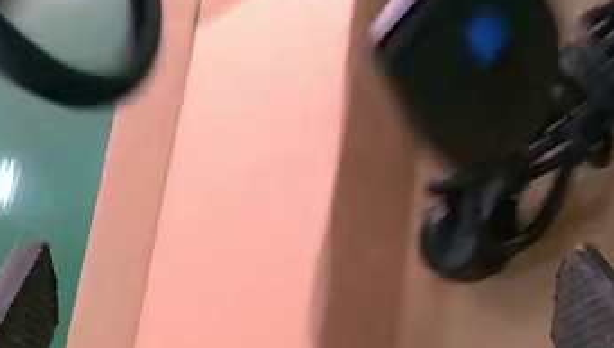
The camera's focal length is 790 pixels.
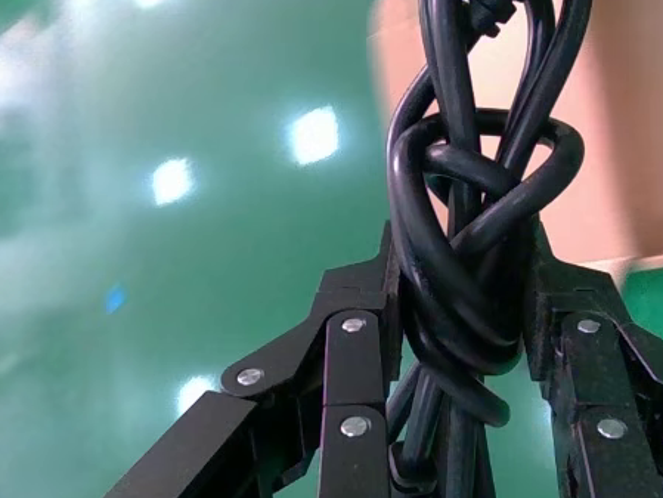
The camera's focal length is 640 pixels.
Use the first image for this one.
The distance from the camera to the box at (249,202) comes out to 380mm.
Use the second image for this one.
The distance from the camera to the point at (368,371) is 108mm.
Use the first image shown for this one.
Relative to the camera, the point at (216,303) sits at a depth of 376mm.
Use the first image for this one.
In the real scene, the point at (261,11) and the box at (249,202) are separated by 103mm, point to point.
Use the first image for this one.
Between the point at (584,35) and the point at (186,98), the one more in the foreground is the point at (584,35).
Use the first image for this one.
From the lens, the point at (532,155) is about 300mm away.
